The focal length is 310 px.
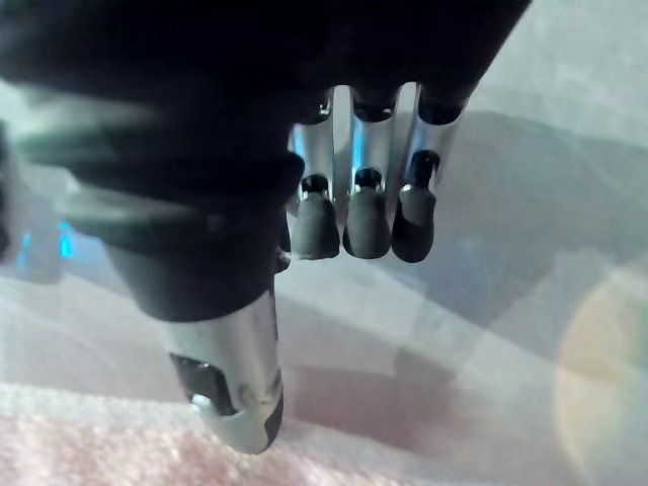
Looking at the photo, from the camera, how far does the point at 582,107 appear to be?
0.107 metres

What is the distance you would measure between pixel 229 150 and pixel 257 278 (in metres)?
0.026

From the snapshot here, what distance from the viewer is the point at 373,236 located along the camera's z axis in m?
0.118

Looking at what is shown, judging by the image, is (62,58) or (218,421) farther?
(218,421)

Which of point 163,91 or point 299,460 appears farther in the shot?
point 299,460

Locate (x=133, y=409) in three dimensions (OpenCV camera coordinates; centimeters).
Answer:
(-8.3, 7.1, 13.7)

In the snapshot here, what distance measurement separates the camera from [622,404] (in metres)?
0.122

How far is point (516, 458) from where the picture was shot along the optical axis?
0.421 feet

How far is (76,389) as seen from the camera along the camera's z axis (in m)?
0.138

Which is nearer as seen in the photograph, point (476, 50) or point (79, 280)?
point (476, 50)

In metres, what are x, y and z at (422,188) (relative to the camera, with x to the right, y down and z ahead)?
(0.041, -0.025, 0.117)

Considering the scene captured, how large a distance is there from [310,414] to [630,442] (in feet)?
0.448

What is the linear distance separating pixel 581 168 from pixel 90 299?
20.2 cm

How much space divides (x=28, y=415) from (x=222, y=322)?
0.510ft

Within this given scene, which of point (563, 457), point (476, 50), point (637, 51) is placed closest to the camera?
point (476, 50)

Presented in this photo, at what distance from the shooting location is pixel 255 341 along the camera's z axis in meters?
0.071

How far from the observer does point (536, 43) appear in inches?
4.17

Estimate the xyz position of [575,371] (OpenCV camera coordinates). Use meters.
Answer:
(0.104, 0.048, 0.121)

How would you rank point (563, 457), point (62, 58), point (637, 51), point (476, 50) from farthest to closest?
point (563, 457) > point (637, 51) > point (476, 50) > point (62, 58)

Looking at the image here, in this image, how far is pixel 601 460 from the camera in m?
0.126

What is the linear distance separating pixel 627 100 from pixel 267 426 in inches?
6.40

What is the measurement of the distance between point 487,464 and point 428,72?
153 millimetres

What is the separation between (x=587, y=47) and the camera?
0.104 m
